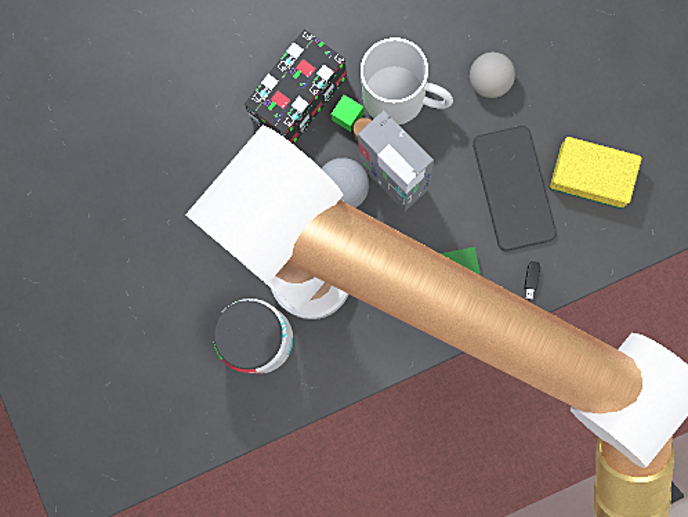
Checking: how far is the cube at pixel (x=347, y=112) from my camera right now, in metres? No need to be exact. 1.17
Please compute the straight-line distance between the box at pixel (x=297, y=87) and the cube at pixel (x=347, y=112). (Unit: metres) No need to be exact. 0.07
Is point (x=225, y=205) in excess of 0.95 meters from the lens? No
